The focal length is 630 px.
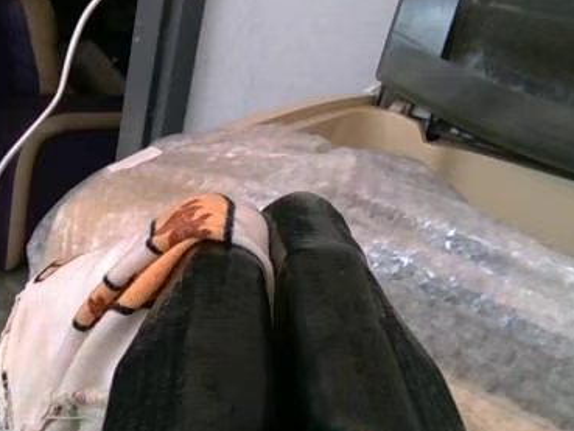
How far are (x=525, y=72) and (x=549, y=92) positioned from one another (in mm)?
27

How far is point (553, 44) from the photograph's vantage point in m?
0.573

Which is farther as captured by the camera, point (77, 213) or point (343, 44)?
point (343, 44)

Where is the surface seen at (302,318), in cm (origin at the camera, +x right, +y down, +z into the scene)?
(0.1, 1.1, 6.8)

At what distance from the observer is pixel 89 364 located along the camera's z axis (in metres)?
0.076

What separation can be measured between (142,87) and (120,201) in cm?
61.0

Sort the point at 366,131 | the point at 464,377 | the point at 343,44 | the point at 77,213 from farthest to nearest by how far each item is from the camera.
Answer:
the point at 343,44 → the point at 366,131 → the point at 77,213 → the point at 464,377

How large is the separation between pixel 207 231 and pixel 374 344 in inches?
0.96

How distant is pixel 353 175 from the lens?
0.337 meters

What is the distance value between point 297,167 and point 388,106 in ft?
1.011

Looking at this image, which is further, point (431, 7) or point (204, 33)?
point (204, 33)

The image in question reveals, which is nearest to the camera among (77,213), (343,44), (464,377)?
(464,377)

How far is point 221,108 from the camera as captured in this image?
2.973 feet

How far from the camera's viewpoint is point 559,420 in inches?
9.43

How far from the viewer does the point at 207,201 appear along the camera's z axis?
8.5 cm

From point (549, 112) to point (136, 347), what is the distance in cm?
57.8

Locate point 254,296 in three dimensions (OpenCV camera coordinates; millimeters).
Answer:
(-4, 9, 69)

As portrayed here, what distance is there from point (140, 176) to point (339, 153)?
4.49 inches

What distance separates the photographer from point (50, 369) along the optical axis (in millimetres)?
83

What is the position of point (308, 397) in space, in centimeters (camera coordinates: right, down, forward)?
(0.2, 1.7, 6.2)

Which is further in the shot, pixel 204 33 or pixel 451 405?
pixel 204 33

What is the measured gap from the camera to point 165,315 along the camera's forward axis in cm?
6.5

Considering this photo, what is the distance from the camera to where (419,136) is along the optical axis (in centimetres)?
61.3
